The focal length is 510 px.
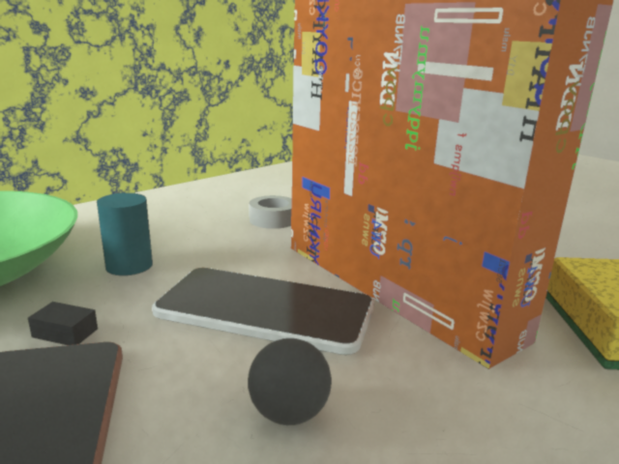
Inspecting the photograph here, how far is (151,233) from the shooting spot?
0.491m

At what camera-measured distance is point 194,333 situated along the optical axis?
0.335 meters

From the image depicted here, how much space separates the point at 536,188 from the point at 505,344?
99 mm

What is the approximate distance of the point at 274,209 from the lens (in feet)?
1.669

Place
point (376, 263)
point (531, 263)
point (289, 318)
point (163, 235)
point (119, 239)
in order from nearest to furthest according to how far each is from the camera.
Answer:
point (531, 263), point (289, 318), point (376, 263), point (119, 239), point (163, 235)

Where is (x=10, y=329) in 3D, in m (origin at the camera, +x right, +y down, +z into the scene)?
(-0.196, 0.064, 0.333)

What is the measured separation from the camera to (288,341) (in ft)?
0.837

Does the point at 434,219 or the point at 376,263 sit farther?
the point at 376,263

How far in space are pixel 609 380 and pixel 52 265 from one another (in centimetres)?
41.3

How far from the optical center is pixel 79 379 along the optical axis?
0.276 m

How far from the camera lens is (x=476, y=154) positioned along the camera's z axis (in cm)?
28.4

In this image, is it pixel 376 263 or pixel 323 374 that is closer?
pixel 323 374

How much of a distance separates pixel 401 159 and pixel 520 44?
4.01 inches

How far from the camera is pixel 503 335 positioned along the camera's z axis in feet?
0.998

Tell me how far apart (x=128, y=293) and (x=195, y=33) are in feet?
2.002

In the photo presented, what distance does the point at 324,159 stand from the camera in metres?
0.398

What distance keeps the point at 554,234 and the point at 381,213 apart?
0.363 feet

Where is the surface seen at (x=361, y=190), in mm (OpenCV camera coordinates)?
(38, -30, 369)

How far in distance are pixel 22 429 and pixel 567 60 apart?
0.317 metres

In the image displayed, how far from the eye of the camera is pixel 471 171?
28.9 centimetres

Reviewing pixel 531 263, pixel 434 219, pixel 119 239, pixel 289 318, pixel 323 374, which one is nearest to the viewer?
pixel 323 374

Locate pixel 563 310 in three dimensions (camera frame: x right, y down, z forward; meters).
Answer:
(0.182, 0.056, 0.364)

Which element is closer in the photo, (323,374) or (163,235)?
(323,374)
